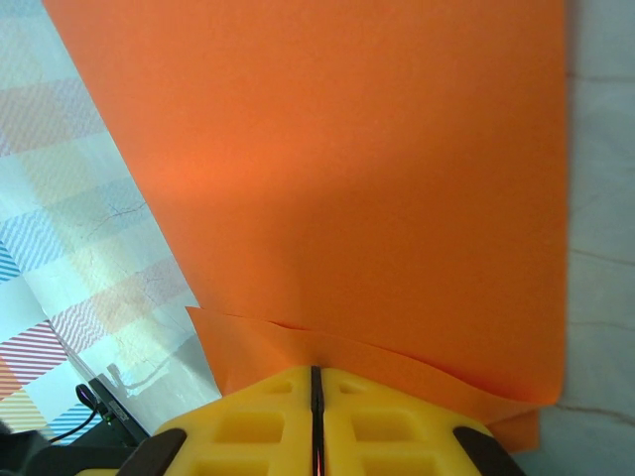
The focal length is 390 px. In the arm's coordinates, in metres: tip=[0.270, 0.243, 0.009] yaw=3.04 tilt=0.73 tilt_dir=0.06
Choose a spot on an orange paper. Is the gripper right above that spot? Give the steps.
Orange paper: pixel (347, 164)
Spot straight below the gripper: (324, 380)
Gap right in the image ≈ 0.006 m
Gap up in the image ≈ 0.058 m
Image right, in the arm's axes = (cos(yaw), sin(yaw)) = (cos(3.04), sin(3.04)) = (-0.995, 0.101)
Image up, in the arm's axes = (-sin(yaw), cos(yaw)) = (-0.101, -0.995)
Move = gap right * image right + gap up * image up = 0.006 * (-0.995, 0.101) + 0.058 * (-0.101, -0.995) = (-0.012, -0.057) m
New position = tip + move = (0.270, 0.243) + (-0.012, -0.057) = (0.258, 0.186) m
Distance to move = sqrt((-0.012)^2 + (-0.057)^2) = 0.058 m
Lined up (within 0.02 m)? 0.058 >= 0.02, so no
